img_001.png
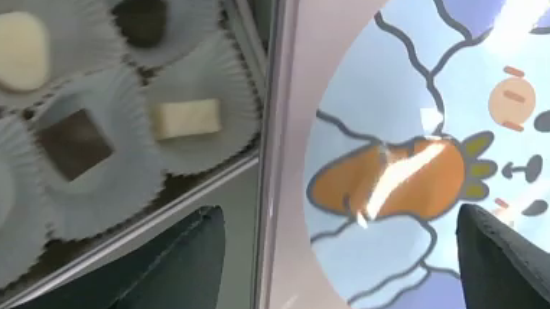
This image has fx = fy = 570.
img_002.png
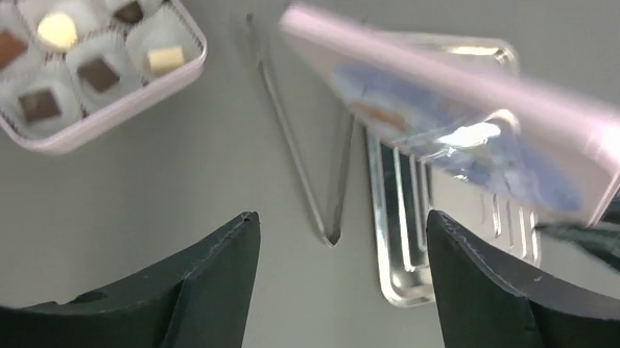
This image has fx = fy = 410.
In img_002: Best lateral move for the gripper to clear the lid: left.
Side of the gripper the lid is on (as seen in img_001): right
